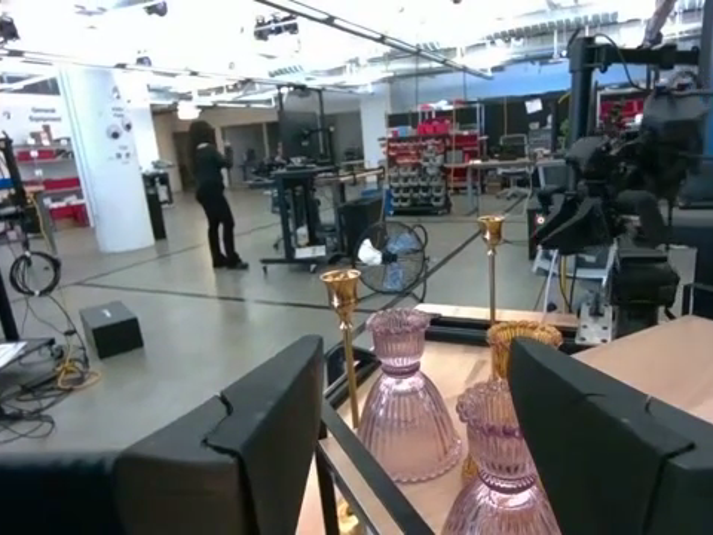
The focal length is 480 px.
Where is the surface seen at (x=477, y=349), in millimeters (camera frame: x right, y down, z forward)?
(159, 109, 626)

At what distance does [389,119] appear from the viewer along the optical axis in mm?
4773

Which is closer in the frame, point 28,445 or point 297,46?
point 28,445

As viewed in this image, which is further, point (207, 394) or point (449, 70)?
point (449, 70)

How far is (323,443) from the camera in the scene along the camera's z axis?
299mm

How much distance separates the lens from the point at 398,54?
4664 millimetres

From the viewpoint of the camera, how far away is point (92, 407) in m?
2.296

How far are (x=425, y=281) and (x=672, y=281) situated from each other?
2565 mm

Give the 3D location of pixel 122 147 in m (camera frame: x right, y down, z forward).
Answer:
(-2.166, -1.107, 4.521)

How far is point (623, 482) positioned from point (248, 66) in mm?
5223

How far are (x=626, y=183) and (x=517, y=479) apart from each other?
48.2 cm

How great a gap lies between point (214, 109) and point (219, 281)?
2.159m

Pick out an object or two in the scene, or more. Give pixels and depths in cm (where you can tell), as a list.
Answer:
- pink holders (407, 394): 30.2 cm
- person (211, 193)

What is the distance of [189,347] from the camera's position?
109.08 inches

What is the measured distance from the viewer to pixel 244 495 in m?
0.061

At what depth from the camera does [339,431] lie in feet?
0.939

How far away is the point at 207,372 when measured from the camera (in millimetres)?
2467
